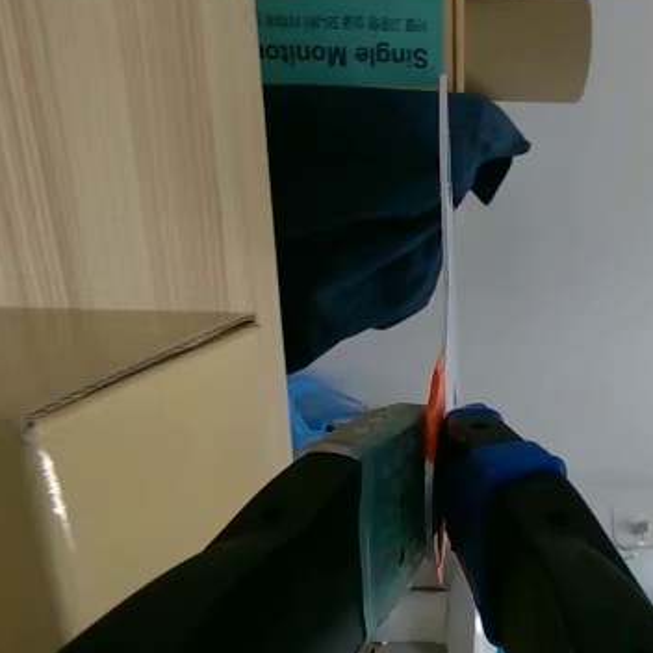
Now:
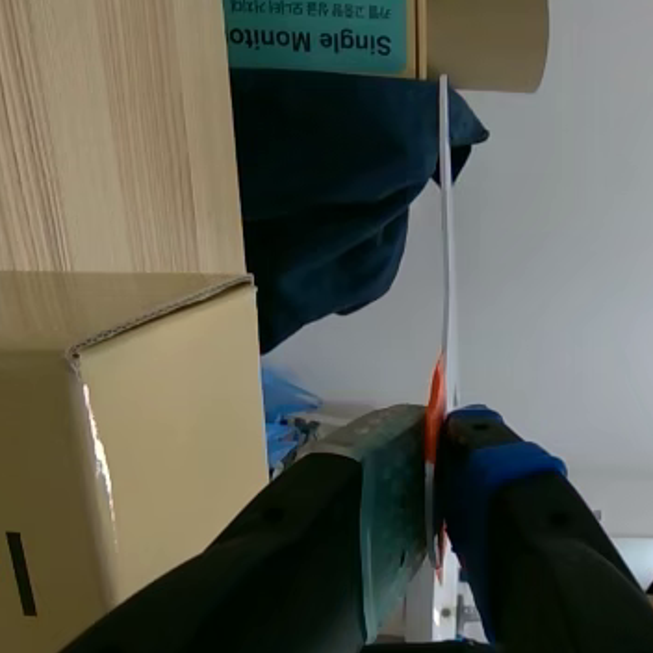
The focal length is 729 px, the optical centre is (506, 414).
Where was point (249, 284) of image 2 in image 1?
[252, 323]
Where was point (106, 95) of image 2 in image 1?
[128, 119]
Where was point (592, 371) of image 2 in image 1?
[640, 382]
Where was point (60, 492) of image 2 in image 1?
[19, 568]
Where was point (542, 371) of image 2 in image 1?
[588, 382]
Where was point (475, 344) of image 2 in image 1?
[521, 353]
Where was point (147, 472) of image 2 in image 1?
[124, 538]
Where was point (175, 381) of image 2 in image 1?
[159, 436]
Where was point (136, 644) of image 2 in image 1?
on the gripper
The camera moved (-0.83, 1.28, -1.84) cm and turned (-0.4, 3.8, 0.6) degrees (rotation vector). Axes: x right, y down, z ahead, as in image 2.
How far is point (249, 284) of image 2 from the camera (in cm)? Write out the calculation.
Match in image 1: (252, 323)
Lens distortion: small
Corrected for the turn = (252, 323) rotated by (0.4, -3.8, -0.6) degrees = (195, 318)
Shift in x = 195 - 249 = -54 px
Pixels from centre = 195 - 506 = -311 px
Depth = (focal length * move right - pixels from centre * move ahead) / shift = (729 * (-0.83) - (-311) * (-1.84)) / (-54) = (-605.07 - 572.24) / (-54) = -1177.31 / (-54) = 21.8 cm
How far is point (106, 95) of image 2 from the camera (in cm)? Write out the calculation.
Match in image 1: (128, 119)
Lens distortion: too large to triangulate
Depth ~ 31.3 cm
